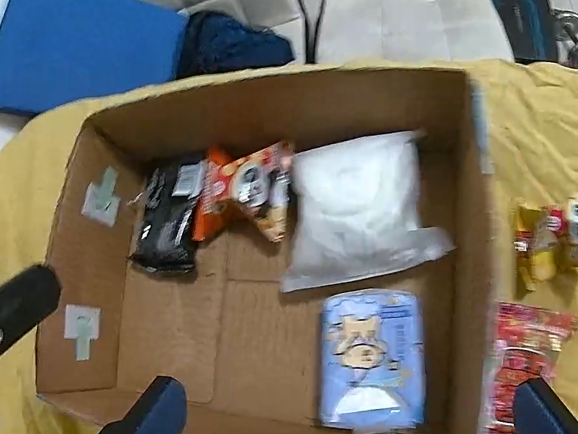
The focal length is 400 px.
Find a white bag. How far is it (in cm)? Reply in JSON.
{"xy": [359, 209], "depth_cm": 26.2}
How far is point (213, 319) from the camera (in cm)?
32.8
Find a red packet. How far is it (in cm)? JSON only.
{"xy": [527, 356], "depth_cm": 26.2}
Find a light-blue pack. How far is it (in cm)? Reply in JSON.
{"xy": [369, 361], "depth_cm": 26.4}
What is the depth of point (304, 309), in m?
0.317
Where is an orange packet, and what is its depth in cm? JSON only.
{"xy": [246, 188], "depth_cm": 29.6}
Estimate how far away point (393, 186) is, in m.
0.263
